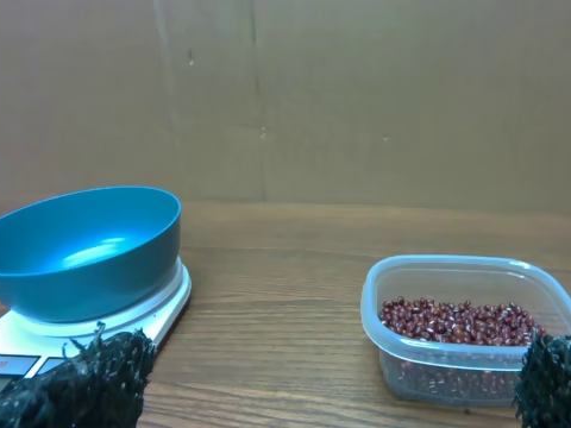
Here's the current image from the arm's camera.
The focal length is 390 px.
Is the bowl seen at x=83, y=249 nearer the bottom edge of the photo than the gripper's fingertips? No
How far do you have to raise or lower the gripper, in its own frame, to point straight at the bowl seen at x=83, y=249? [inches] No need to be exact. Down 5 in
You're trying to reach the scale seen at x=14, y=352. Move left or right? Left
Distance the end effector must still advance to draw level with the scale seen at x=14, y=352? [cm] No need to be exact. 16 cm
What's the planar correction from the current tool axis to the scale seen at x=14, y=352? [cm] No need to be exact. Left 27 cm, down 16 cm
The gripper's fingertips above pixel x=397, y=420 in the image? Yes
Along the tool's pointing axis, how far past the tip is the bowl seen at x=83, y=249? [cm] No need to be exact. 28 cm
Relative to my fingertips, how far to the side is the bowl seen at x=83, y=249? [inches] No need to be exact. Left 11 in
